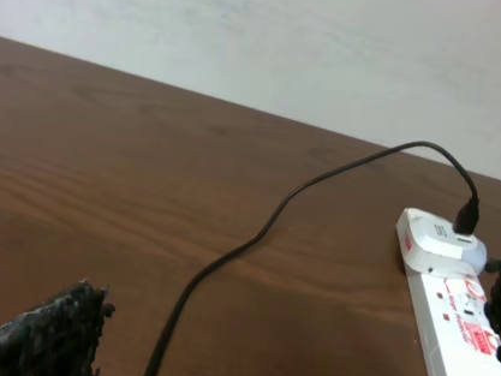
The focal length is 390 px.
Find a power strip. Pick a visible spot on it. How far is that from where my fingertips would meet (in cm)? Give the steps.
Where the fingertips would meet: pixel (284, 313), depth: about 9.5 cm
Power strip: pixel (460, 340), depth: about 28.7 cm
Forward = object depth - fingertip depth = 28.7 - 9.5 = 19.2 cm
Right of the fingertips: about 13.0 cm
Down from the fingertips: about 9.1 cm
Straight-line distance = sqrt(forward^2 + right^2 + down^2) = sqrt(19.2^2 + 13.0^2 + 9.1^2) = 24.9 cm
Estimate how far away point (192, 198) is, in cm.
39.5
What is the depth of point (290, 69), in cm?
58.4
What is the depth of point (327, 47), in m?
0.563
